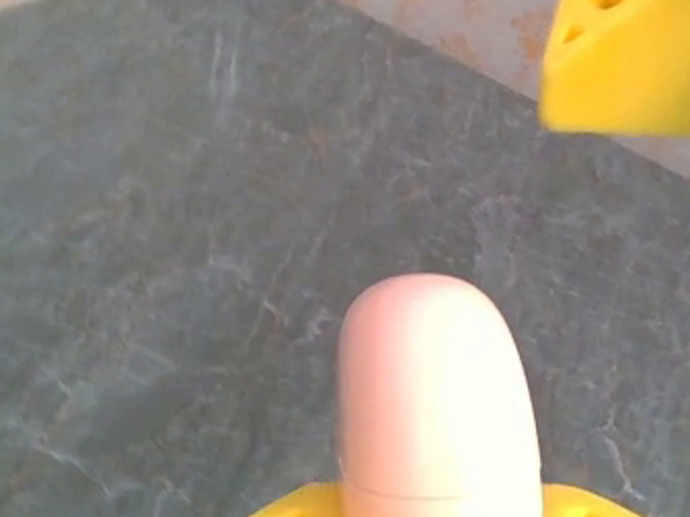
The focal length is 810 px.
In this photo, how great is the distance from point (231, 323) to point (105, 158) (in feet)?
0.518

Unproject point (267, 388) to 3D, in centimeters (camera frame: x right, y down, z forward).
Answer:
(-3.9, 6.7, 42.4)

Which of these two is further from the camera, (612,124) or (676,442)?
(676,442)

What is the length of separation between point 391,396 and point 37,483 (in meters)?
0.329

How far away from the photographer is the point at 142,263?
1.554ft

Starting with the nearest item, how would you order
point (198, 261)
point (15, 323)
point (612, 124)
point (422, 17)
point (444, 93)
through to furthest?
point (612, 124) → point (15, 323) → point (198, 261) → point (444, 93) → point (422, 17)

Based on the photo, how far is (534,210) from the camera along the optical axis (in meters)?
0.583

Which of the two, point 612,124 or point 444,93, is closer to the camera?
point 612,124

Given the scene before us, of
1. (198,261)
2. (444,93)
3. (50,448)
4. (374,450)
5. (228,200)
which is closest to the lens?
(374,450)

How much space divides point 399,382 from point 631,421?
411 mm

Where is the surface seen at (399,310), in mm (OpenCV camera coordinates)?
(6, 5, 85)

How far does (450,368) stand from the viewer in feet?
0.259

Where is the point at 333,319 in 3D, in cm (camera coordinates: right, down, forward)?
(-0.5, 3.5, 46.8)

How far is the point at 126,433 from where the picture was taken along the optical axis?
1.284 feet

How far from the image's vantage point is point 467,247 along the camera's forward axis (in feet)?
1.765

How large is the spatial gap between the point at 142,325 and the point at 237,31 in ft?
1.106

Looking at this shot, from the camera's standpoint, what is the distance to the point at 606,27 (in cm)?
16.5

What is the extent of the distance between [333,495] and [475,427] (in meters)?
0.018

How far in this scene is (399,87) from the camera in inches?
26.55

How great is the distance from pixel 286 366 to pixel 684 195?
15.14 inches

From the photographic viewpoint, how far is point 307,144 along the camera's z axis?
588 millimetres

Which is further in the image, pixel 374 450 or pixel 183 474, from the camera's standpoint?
pixel 183 474

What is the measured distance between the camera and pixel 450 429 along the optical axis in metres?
0.075
